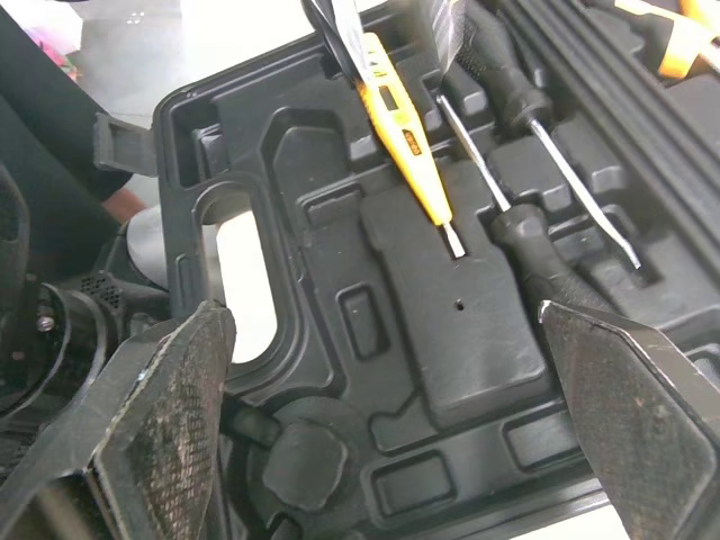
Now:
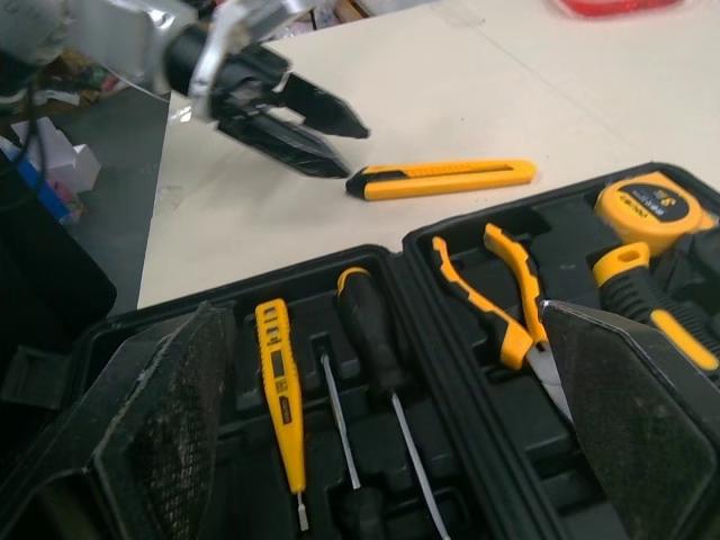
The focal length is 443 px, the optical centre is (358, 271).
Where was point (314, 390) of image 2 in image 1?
[436, 131]
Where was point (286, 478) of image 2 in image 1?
[425, 212]
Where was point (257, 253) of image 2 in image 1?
hidden
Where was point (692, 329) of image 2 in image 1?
out of view
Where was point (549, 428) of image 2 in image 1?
out of view
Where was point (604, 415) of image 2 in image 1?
on the gripper
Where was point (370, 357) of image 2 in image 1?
[500, 83]
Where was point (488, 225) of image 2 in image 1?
out of view
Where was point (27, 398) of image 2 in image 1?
[122, 164]
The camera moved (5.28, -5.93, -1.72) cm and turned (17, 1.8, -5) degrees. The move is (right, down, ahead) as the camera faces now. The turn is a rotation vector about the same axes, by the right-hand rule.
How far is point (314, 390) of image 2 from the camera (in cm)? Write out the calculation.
In image 1: (436, 131)
Lens distortion: small
Corrected for the turn = (436, 131) rotated by (-17, -1.8, 5) degrees = (424, 273)
Shift in y = 273 - 390 = -117 px
Pixels from centre = 273 - 271 = 2 px
Depth = (focal length * move down - pixels from centre * move ahead) / shift = (443 * (-5.93) - 2 * (-1.72)) / (-117) = (-2626.99 - (-3.44)) / (-117) = -2623.55 / (-117) = 22.4 cm
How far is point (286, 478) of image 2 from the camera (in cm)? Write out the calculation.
In image 1: (425, 212)
Lens distortion: small
Corrected for the turn = (425, 212) rotated by (-17, -1.8, 5) degrees = (410, 350)
Shift in y = 350 - 478 = -128 px
Pixels from centre = 350 - 271 = 79 px
Depth = (focal length * move down - pixels from centre * move ahead) / shift = (443 * (-5.93) - 79 * (-1.72)) / (-128) = (-2626.99 - (-135.88)) / (-128) = -2491.11 / (-128) = 19.5 cm
